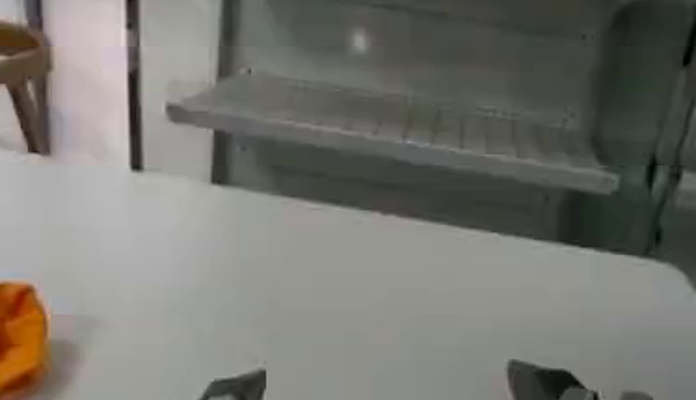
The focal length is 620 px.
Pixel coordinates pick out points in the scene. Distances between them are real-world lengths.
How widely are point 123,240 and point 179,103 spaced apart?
799mm

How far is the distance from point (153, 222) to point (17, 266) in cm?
12.9

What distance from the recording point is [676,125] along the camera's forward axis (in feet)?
3.288

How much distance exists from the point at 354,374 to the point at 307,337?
50 mm

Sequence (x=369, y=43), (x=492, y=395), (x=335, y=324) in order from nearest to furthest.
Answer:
(x=492, y=395)
(x=335, y=324)
(x=369, y=43)

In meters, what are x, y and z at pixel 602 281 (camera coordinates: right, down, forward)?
(0.241, 0.077, 0.567)

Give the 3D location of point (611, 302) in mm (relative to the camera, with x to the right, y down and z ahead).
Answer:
(233, 90, 528)

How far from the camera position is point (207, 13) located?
1.439m

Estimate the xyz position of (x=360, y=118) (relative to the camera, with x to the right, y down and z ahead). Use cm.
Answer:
(2.7, -17.0, 132.6)

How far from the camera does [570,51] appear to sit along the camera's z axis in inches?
56.24

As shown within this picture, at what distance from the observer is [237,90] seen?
1434 mm

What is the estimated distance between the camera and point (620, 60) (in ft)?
4.338

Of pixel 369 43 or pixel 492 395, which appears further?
pixel 369 43

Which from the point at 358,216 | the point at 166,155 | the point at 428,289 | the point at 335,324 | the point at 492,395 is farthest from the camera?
the point at 166,155

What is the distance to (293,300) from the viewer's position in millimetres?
473

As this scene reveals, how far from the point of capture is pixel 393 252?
0.580m

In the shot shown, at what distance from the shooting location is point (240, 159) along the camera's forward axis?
1645 mm

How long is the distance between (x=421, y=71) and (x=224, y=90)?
0.467m

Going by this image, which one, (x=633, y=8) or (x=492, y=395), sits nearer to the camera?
(x=492, y=395)

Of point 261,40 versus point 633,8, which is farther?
point 261,40

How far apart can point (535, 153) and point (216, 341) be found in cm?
97.1

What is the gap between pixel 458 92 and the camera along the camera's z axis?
1511mm

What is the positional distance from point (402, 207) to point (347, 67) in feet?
1.222
